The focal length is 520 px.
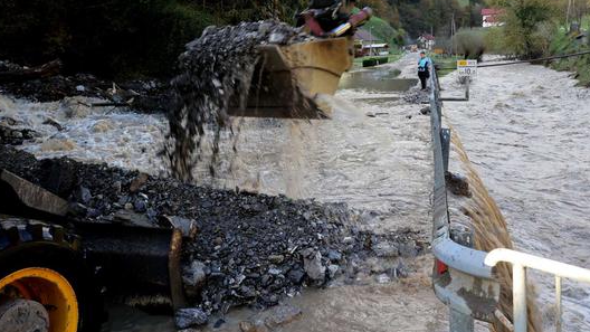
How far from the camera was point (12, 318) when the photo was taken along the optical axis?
2601mm

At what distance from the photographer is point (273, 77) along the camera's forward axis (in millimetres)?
4360

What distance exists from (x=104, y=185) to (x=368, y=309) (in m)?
2.89

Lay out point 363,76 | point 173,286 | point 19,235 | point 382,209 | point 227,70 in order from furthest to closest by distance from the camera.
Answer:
point 363,76 → point 382,209 → point 227,70 → point 173,286 → point 19,235

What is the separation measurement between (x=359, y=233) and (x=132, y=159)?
463cm

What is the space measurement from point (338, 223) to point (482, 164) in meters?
7.34

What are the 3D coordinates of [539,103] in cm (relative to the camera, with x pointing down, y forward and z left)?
(-264, 2145, -1031)

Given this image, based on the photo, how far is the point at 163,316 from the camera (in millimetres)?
3853

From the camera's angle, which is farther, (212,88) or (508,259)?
(212,88)

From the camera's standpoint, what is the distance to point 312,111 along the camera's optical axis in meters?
4.39

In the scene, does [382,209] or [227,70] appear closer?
[227,70]

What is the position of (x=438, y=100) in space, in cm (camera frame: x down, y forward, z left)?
(-85, 657, -184)

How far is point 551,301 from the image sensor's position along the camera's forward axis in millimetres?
5201

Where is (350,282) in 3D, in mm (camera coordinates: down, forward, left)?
(953, 4244, -455)

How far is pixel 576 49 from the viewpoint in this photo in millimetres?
38537

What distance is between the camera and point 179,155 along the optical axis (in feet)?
17.1

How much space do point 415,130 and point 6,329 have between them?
33.7ft

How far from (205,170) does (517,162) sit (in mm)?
7660

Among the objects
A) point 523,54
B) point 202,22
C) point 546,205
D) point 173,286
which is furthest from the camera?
point 523,54

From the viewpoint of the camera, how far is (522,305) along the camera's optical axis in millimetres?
2112

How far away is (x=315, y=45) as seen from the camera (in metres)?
4.35

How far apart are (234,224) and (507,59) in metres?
51.3

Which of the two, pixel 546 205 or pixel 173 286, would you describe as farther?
pixel 546 205
